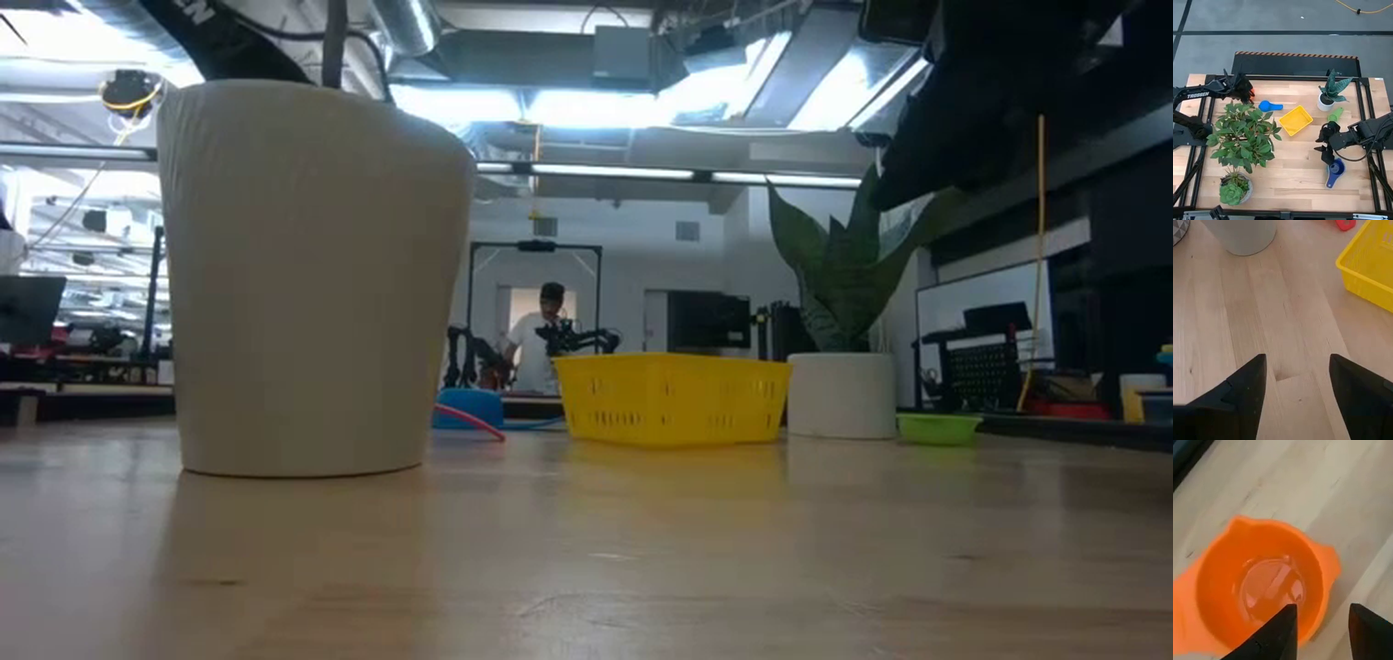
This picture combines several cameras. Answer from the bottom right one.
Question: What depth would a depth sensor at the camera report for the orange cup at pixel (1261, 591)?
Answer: 16 centimeters

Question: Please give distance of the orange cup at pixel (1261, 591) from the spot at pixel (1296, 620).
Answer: 7 centimeters

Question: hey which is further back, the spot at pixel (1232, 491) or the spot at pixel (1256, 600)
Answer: the spot at pixel (1232, 491)

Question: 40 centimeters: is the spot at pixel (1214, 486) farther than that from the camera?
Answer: no

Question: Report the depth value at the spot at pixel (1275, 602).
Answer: 16 centimeters

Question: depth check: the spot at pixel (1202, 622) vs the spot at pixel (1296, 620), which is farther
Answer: the spot at pixel (1202, 622)

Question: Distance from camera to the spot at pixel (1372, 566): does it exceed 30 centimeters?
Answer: no

